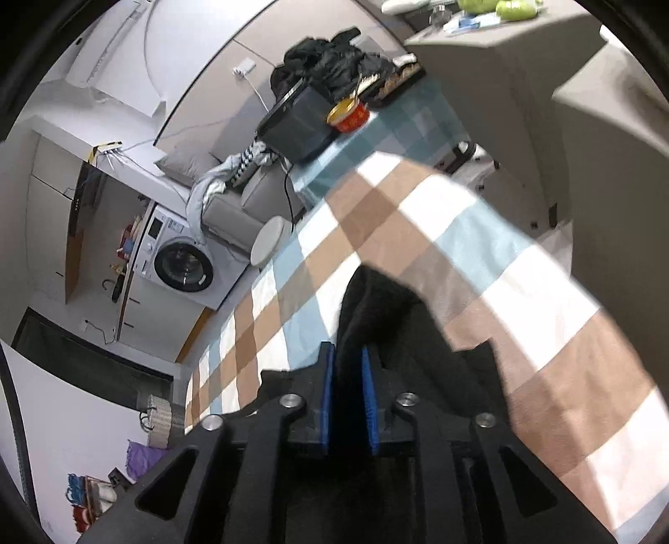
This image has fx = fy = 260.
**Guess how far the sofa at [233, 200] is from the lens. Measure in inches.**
57.7 in.

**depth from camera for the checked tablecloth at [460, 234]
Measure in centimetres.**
19.0 cm.

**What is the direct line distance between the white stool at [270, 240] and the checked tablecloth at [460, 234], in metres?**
1.264 m.

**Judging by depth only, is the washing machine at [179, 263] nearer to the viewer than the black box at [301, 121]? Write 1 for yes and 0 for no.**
0

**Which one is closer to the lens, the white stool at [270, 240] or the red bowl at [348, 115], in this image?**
The red bowl.

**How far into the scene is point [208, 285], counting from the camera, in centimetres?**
200.7 cm.

